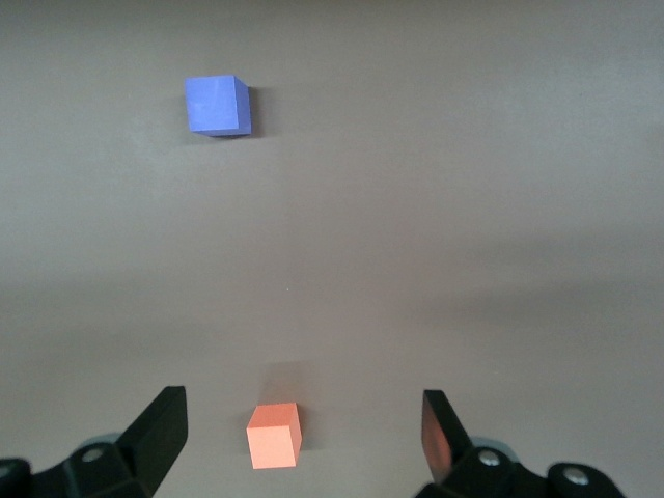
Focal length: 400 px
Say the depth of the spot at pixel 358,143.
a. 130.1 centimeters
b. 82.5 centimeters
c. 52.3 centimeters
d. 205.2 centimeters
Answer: c.
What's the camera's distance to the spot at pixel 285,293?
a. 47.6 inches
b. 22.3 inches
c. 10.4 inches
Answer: b.
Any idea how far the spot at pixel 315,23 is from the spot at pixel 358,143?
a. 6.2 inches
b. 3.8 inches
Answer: a.
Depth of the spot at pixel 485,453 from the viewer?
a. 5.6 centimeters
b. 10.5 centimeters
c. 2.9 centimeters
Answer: b.
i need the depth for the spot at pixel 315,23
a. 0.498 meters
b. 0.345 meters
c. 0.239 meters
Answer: a.
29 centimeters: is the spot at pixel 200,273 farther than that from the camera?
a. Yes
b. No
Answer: a.
